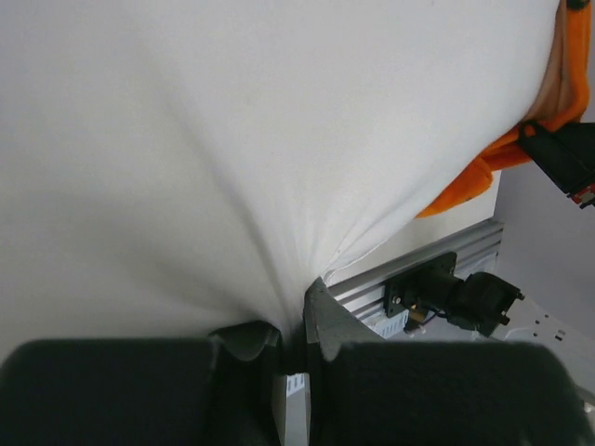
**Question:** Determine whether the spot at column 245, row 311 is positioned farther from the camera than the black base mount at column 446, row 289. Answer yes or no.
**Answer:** no

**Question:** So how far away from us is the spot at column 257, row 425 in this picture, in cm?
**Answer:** roughly 6.3 centimetres

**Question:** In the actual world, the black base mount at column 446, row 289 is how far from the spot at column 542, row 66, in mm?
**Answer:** roughly 422 millimetres

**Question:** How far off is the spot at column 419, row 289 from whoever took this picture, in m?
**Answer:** roughly 0.607 metres

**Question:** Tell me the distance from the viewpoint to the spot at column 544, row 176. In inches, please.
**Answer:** roughly 27.9 inches

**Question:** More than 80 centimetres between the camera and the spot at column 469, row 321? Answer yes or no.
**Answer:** no

